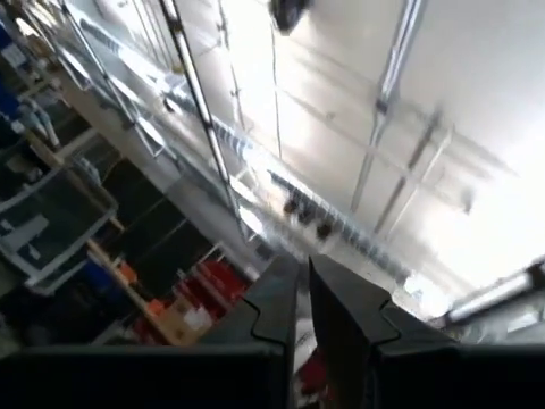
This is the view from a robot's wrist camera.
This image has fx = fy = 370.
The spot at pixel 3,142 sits 2.39m from the camera.
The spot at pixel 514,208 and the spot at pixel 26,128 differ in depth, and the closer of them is the spot at pixel 514,208.
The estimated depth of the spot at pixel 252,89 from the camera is 2.24m.
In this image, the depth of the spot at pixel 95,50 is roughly 3.13m.
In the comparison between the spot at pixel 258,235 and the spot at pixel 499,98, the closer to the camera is the spot at pixel 499,98.
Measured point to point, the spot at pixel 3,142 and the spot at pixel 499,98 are 2.78m apart.
